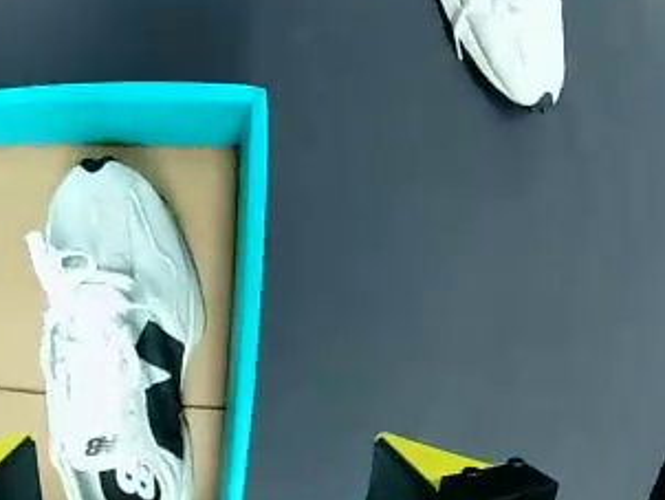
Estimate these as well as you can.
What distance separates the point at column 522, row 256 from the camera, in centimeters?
42.3

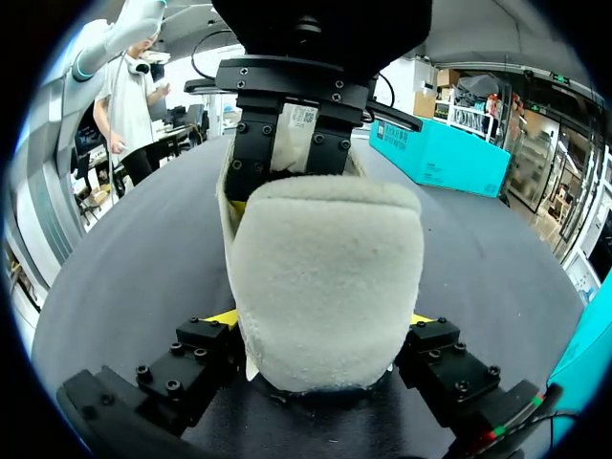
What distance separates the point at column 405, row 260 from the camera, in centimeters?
5.8

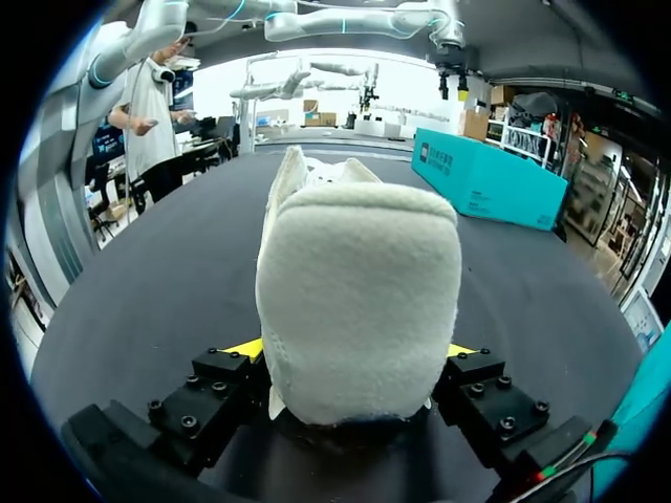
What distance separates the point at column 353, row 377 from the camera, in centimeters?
5.9

